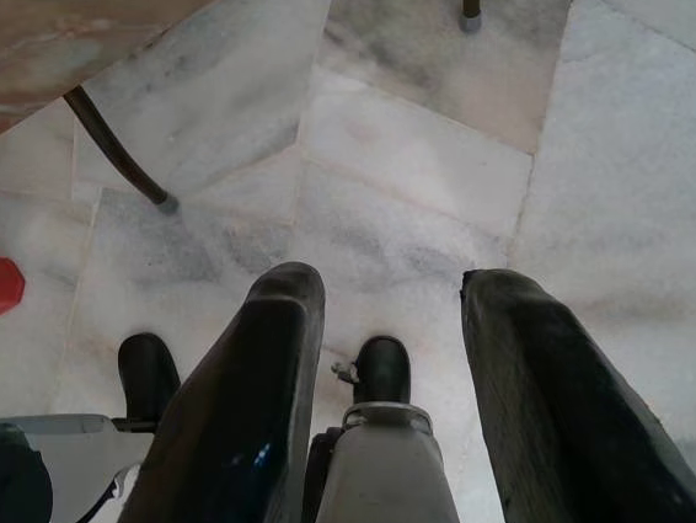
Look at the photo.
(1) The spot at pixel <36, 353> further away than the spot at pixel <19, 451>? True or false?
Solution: true
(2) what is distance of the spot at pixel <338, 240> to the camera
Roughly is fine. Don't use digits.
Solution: six hundred sixty-one millimetres
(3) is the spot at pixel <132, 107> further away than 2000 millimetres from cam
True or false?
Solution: false
